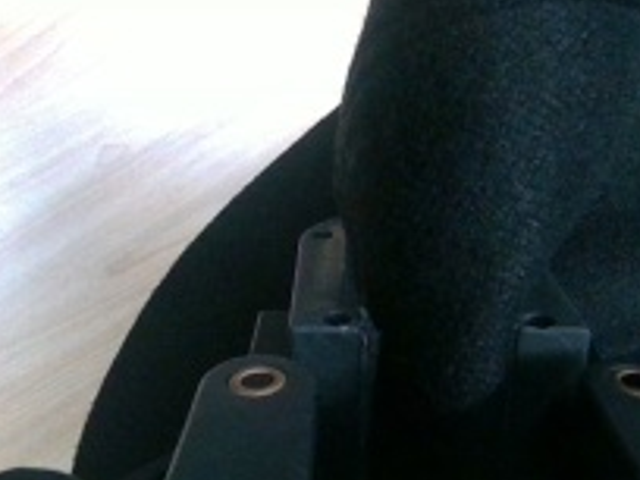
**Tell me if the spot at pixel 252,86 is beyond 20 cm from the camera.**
Yes.

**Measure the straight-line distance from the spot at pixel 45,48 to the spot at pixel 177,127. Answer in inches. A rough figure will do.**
approx 3 in

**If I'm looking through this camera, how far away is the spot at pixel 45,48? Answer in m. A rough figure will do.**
Around 0.40 m.

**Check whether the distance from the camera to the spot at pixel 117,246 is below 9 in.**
No.

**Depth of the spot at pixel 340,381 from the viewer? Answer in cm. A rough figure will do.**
8 cm or so.

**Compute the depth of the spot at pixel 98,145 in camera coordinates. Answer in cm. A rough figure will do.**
It's roughly 39 cm from the lens.

